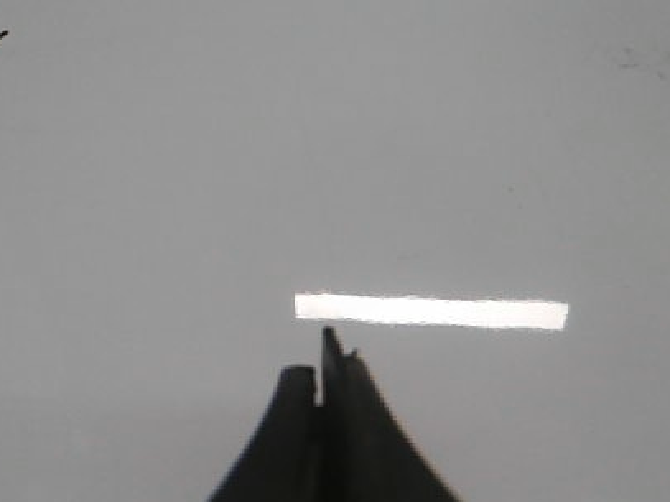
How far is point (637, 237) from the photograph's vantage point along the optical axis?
1.121 ft

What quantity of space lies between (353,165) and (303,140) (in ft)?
0.080

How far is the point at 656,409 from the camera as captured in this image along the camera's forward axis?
13.09 inches

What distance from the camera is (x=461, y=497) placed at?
1.079 ft

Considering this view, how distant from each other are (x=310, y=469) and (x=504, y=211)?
0.890 feet

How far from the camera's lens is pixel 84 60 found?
0.359 m

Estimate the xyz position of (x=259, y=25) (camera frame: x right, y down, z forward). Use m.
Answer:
(-0.034, -0.101, 0.358)

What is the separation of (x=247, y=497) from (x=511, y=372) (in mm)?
269

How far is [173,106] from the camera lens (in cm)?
35.5

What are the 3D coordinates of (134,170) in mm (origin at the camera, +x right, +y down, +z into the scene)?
(-88, -35, 351)

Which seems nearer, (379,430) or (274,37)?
(379,430)

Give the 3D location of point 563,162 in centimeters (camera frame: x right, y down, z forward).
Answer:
(9.7, -3.8, 34.7)

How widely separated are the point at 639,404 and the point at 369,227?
128mm

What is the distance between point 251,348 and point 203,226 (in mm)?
56

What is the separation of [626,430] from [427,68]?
0.558ft

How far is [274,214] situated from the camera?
13.67 inches

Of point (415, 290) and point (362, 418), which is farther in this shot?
point (415, 290)

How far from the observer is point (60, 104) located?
35.6 centimetres

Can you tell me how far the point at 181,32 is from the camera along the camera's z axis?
1.178ft

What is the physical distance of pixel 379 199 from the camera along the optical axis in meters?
0.347
